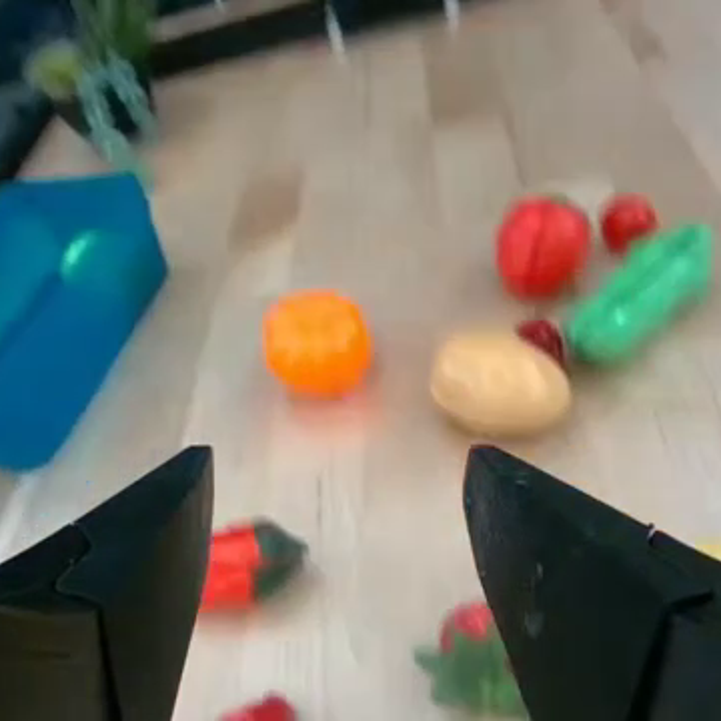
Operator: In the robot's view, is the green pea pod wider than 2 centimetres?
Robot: yes
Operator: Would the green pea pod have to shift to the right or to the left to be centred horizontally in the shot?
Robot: left
